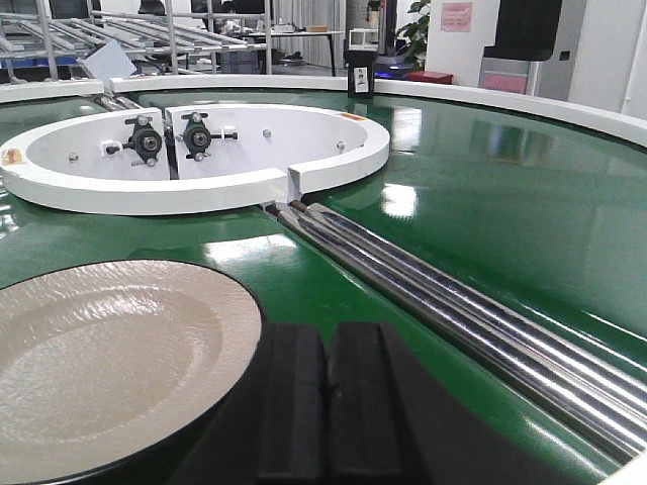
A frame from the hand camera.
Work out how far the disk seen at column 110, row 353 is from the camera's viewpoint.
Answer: Approximately 34.5 centimetres.
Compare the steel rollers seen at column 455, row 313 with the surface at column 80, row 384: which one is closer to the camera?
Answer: The surface at column 80, row 384.
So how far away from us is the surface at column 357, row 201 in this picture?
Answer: Approximately 69.0 centimetres.
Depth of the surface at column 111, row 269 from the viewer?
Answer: Approximately 40.6 centimetres.
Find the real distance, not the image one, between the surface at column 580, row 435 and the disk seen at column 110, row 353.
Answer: Approximately 31.5 centimetres.
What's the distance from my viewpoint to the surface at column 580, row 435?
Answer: Approximately 32.2 centimetres.
